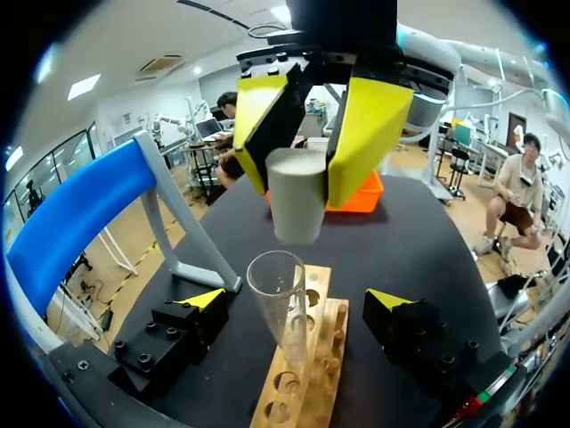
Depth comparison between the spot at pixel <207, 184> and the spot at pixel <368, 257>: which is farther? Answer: spot at pixel <207, 184>
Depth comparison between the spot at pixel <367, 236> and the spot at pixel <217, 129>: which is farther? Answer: spot at pixel <217, 129>
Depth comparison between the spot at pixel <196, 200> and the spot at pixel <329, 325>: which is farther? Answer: spot at pixel <196, 200>
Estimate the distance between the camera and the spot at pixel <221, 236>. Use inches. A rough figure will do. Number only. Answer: 16
